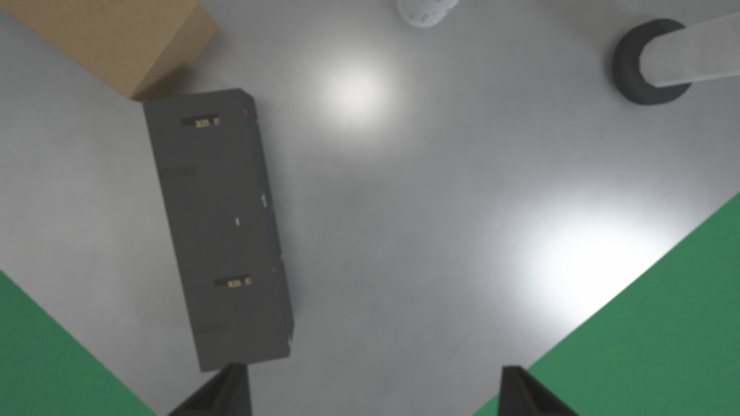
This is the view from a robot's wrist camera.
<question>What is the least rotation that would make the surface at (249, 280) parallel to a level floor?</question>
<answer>0 degrees</answer>
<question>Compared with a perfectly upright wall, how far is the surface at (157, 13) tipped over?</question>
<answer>90 degrees</answer>
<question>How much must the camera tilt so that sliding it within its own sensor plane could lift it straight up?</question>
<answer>80 degrees</answer>
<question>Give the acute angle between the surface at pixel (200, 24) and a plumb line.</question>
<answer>0 degrees</answer>
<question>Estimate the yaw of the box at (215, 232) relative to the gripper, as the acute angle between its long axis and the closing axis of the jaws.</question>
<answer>82 degrees</answer>
